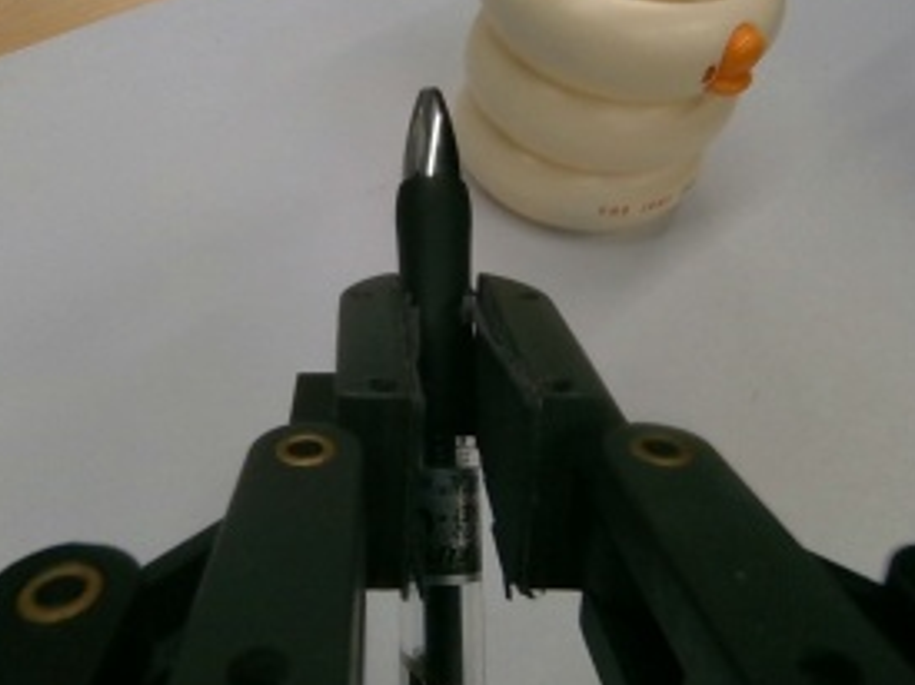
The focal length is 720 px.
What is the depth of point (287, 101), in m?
0.335
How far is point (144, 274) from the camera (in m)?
0.272
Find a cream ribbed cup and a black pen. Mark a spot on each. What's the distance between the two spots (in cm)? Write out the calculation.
Cream ribbed cup: pixel (587, 111), depth ≈ 24.2 cm
Black pen: pixel (430, 204), depth ≈ 9.2 cm
Difference in the image plane ≈ 8.4 cm
Depth difference = 24.2 - 9.2 = 15.0 cm
Straight-line distance = sqrt(difference in the image plane^2 + depth difference^2) = sqrt(8.4^2 + 15.0^2) = 17.2 cm
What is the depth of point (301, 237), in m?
0.286
